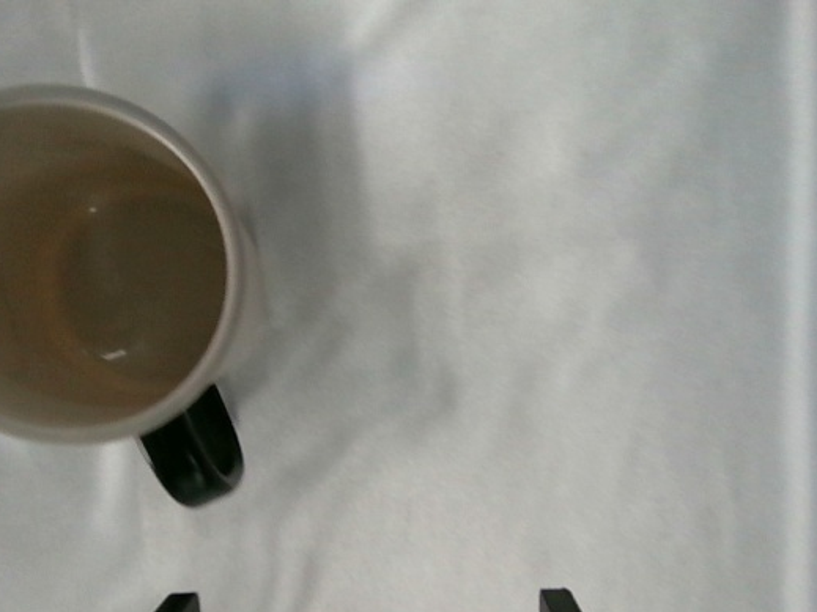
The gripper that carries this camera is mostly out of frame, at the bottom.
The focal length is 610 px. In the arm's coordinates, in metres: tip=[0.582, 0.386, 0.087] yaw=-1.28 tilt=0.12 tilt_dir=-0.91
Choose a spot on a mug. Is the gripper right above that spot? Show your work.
Mug: pixel (62, 261)
Spot straight below the gripper: (359, 507)
Offset right in the image ≈ -0.109 m
Offset up in the image ≈ 0.100 m
Image right, in the arm's axes = (cos(yaw), sin(yaw)) = (cos(-1.28), sin(-1.28)) = (0.287, -0.958)
Image up, in the arm's axes = (-sin(yaw), cos(yaw)) = (0.958, 0.287)
Move = offset right · image right + offset up · image up = -0.109 · (0.287, -0.958) + 0.100 · (0.958, 0.287) = (0.065, 0.133) m
Target = tip + move = (0.582, 0.386) + (0.065, 0.133) = (0.647, 0.519) m
Distance to move = √(0.065² + 0.133²) = 0.148 m
Lined up (within 0.02 m)? 0.148 ≥ 0.02, so no
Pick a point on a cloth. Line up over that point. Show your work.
Cloth: pixel (565, 315)
Spot straight below the gripper: (359, 507)
Offset right in the image ≈ 0.089 m
Offset up in the image ≈ 0.079 m
Image right, in the arm's axes = (cos(yaw), sin(yaw)) = (cos(-1.28), sin(-1.28)) = (0.287, -0.958)
Image up, in the arm's axes = (-sin(yaw), cos(yaw)) = (0.958, 0.287)
Move = offset right · image right + offset up · image up = 0.089 · (0.287, -0.958) + 0.079 · (0.958, 0.287) = (0.101, -0.063) m
Target = tip + move = (0.582, 0.386) + (0.101, -0.063) = (0.683, 0.323) m
Distance to move = √(0.101² + (-0.063)²) = 0.119 m
Lined up already (within 0.02 m)? 0.119 ≥ 0.02, so no
